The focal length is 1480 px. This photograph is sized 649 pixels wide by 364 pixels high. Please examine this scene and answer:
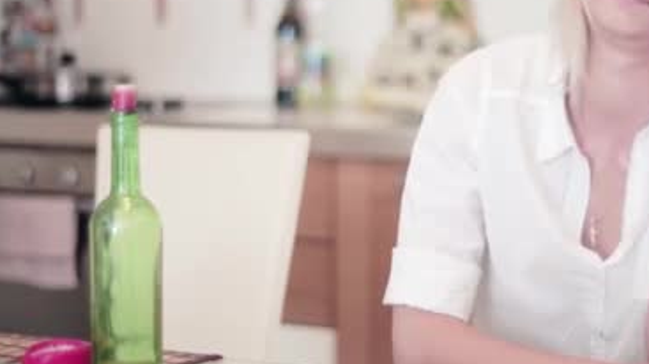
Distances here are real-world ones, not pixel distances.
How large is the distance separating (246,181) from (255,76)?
1.79 metres

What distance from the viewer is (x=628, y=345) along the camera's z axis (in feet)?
5.81

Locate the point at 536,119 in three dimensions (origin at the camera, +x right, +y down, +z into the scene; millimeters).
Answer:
(261, -77, 1814)

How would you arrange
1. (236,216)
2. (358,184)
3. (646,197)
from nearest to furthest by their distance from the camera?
(646,197) < (236,216) < (358,184)

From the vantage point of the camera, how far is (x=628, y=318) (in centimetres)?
176

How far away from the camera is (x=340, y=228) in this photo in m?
3.16

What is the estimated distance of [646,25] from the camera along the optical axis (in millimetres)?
1699

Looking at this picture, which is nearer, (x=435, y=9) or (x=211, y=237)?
(x=211, y=237)

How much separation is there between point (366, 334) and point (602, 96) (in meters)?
1.46

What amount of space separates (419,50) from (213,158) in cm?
147

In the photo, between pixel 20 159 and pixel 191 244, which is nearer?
pixel 191 244

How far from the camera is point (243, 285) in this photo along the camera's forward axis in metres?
2.02

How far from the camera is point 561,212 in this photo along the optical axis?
1783 millimetres

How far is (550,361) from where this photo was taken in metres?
1.53

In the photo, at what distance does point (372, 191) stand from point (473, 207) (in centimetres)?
135

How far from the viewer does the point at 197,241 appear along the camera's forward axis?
6.83ft

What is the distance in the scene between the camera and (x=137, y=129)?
1358 mm

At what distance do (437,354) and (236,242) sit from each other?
0.48 meters

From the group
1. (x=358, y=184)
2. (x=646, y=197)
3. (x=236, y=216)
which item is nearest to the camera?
(x=646, y=197)

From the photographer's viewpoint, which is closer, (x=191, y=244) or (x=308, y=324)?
(x=191, y=244)

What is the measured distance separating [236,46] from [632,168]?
2188 mm

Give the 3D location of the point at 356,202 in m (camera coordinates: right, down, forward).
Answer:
(0.07, 0.04, 3.14)

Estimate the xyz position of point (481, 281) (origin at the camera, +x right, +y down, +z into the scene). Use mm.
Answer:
(197, 125, 1853)
